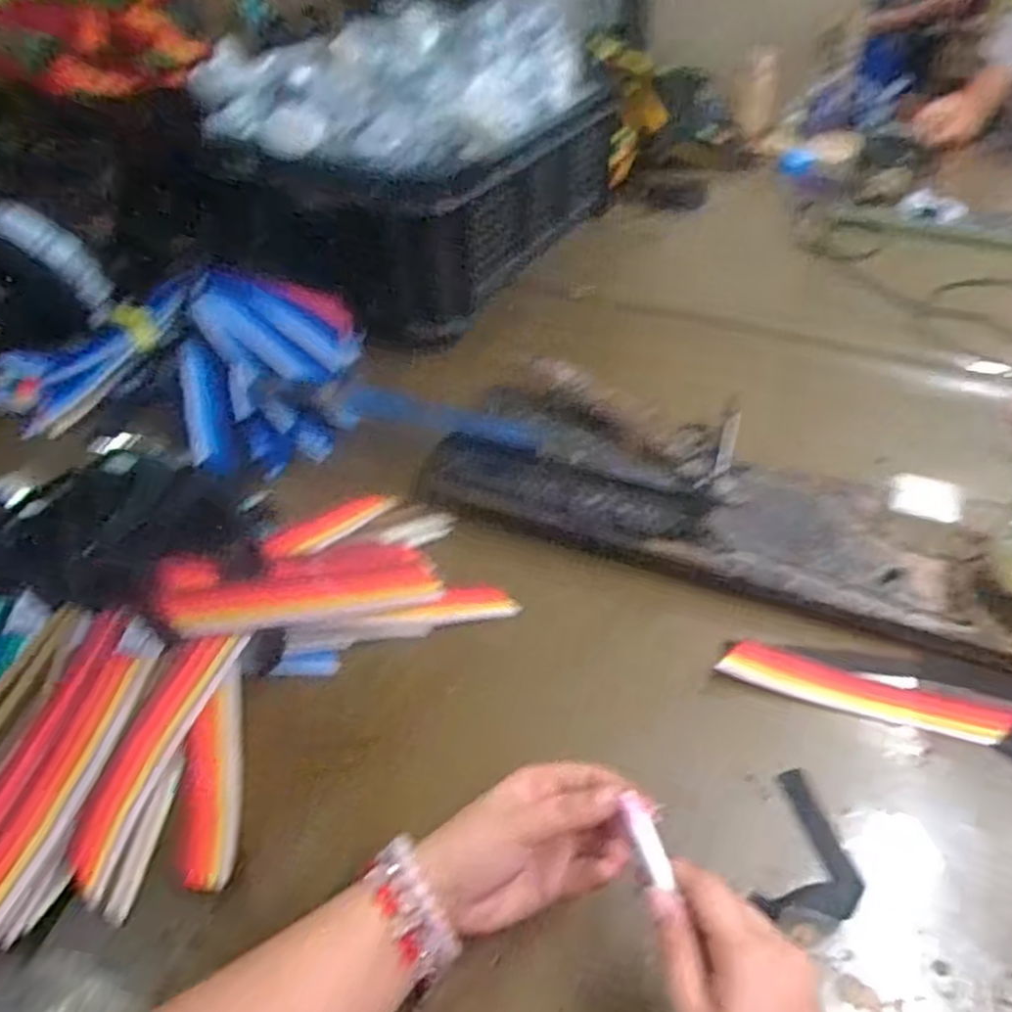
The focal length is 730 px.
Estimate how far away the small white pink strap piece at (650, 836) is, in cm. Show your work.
Edges: (628, 791), (666, 893)
Actual span ≈ 5.3 cm
Span in pixels = √((666 − 628)² + (893 − 791)²) = 109 px
Depth = focal length × actual span / span in pixels = 730 × 5.3 / 109 = 35.5 cm
